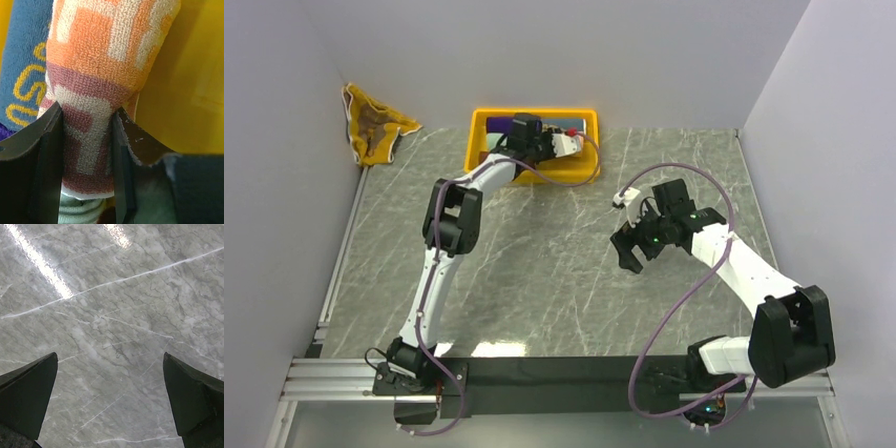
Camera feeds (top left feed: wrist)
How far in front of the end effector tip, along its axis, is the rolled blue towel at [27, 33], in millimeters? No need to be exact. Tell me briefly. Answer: Looks like 52 millimetres.
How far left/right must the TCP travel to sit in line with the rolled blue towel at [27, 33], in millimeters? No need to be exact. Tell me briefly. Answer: 47 millimetres left to line up with the rolled blue towel at [27, 33].
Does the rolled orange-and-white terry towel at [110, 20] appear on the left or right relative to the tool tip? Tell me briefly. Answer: right
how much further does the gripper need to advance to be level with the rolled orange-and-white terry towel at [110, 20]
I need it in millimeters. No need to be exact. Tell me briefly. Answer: About 12 millimetres, forward only.
